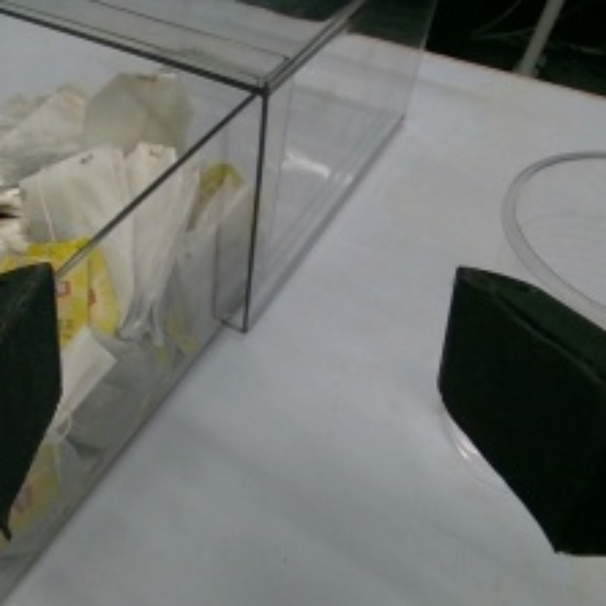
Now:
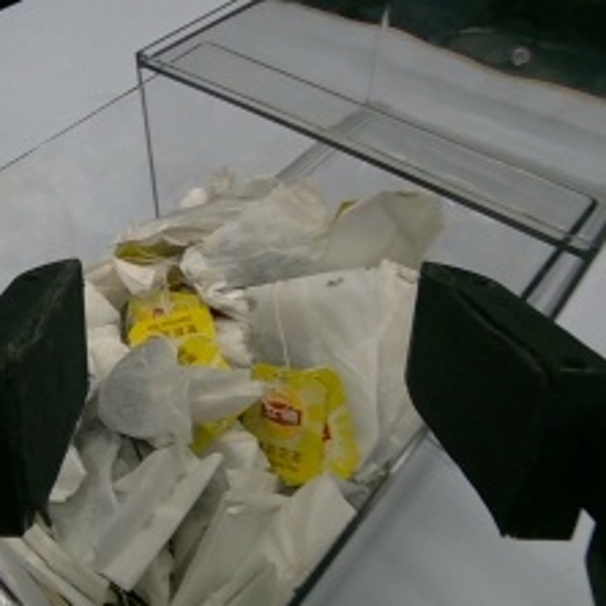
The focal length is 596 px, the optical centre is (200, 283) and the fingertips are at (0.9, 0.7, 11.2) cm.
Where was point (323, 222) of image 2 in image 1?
[84, 116]
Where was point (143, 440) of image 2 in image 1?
out of view
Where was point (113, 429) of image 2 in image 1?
out of view
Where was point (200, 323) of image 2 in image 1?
out of view
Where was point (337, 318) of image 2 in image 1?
[92, 191]
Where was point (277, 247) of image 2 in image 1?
[50, 146]
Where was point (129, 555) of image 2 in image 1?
out of view
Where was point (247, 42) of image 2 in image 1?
out of view
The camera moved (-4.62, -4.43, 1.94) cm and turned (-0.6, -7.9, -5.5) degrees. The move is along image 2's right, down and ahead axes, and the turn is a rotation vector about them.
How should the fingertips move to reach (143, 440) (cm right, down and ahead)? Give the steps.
Match in image 1: out of view, so can't triangulate
Depth by eye ≈ 16.3 cm
Right of the camera = (x − centre x) × depth / focal length = (143 − 200) × 16.3 / 596 = -1.6 cm
Down from the camera = (y − centre y) × depth / focal length = (440 − 283) × 16.3 / 596 = 4.3 cm
From the fingertips = (right, down, depth) − fingertips = (-1.6, 4.3, 16.3) − (0.9, 0.7, 11.2) = (-2.5, 3.6, 5.1) cm
Between the fingers? no
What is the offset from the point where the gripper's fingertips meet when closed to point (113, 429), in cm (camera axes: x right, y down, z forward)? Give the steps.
Match in image 1: out of view, so can't triangulate
Depth by eye ≈ 16.7 cm
Right of the camera = (x − centre x) × depth / focal length = (113 − 200) × 16.7 / 596 = -2.4 cm
Down from the camera = (y − centre y) × depth / focal length = (429 − 283) × 16.7 / 596 = 4.1 cm
From the fingertips = (right, down, depth) − fingertips = (-2.4, 4.1, 16.7) − (0.9, 0.7, 11.2) = (-3.3, 3.4, 5.5) cm
Between the fingers? no
